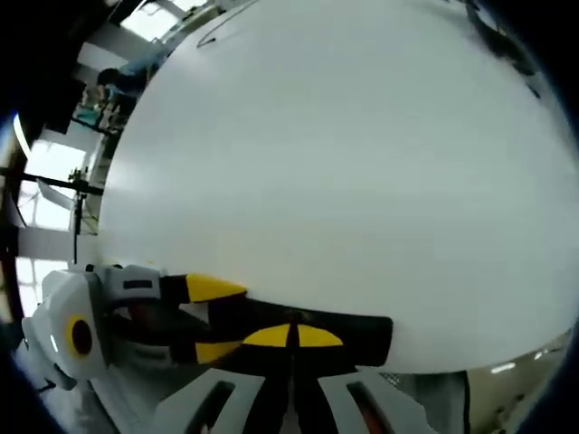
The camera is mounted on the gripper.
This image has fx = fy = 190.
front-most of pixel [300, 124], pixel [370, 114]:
Pixel [370, 114].
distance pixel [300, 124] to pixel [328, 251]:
121 mm.
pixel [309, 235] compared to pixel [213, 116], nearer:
Pixel [309, 235].
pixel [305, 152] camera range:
157 mm.
